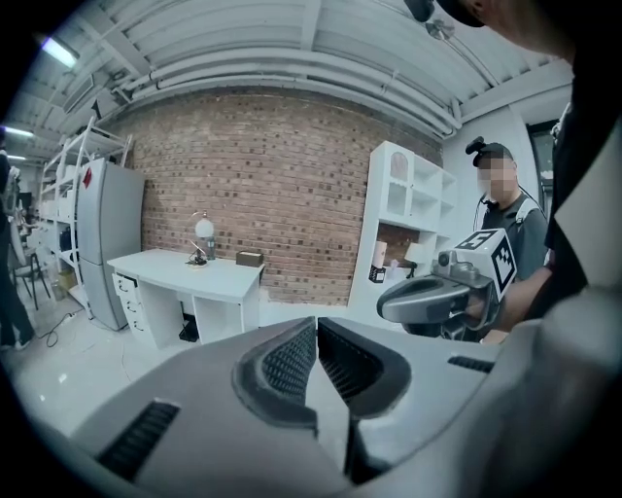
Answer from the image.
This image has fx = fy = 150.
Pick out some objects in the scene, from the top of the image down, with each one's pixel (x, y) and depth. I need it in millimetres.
1. white shelf cabinet: [405, 190]; 1038 mm
2. table lamp: [203, 228]; 868 mm
3. table lamp: [415, 254]; 1225 mm
4. brown tissue box: [243, 258]; 1131 mm

